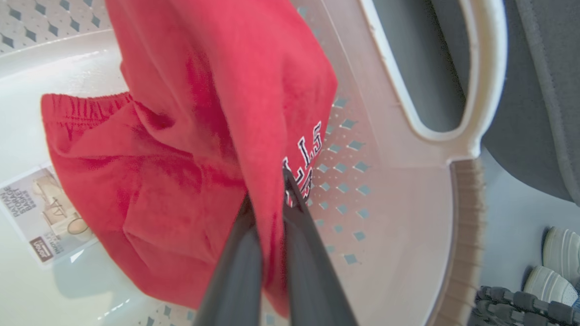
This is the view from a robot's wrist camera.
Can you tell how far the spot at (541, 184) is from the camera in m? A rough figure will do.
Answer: about 0.27 metres
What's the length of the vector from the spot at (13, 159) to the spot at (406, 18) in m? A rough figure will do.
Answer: about 0.41 metres
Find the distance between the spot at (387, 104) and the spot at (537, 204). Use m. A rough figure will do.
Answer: about 0.67 metres
